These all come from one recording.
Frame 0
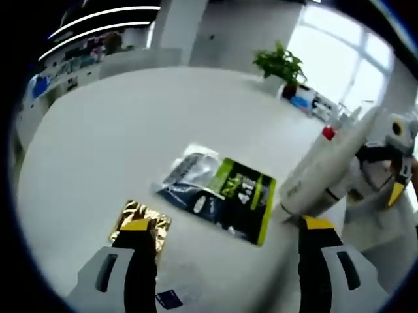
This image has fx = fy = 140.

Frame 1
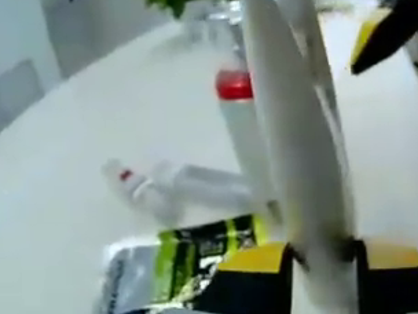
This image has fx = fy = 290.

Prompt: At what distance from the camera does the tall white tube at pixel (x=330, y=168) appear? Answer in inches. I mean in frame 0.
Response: Roughly 3.8 inches.

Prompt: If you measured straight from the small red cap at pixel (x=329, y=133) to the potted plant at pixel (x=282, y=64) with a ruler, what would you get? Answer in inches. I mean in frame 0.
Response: Roughly 32.6 inches.

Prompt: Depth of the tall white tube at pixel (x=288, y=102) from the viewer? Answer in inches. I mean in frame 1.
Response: Roughly 3.0 inches.

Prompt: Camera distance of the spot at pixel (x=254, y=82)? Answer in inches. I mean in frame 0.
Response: Roughly 36.7 inches.

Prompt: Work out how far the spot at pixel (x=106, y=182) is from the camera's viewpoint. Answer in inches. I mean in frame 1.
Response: Roughly 14.2 inches.

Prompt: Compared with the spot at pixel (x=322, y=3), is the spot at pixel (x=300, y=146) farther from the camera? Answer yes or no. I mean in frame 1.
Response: No.

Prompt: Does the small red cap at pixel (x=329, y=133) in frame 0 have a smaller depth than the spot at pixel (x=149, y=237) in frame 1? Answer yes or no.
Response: Yes.

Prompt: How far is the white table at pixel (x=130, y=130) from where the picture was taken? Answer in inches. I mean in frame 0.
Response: Roughly 8.9 inches.

